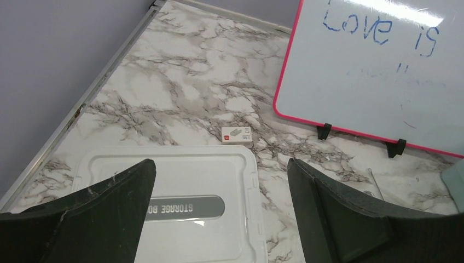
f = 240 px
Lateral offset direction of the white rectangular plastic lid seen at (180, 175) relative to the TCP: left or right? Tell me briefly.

I'd say left.

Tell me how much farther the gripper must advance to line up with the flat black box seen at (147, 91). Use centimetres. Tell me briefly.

There isn't a flat black box in this view.

